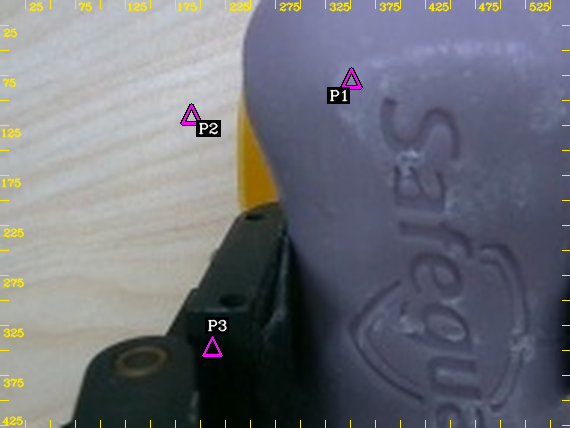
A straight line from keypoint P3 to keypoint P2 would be 5.5 inches long.
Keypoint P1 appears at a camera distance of 2.8 inches.
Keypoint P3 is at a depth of 2.9 inches.
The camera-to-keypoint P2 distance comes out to 8.0 inches.
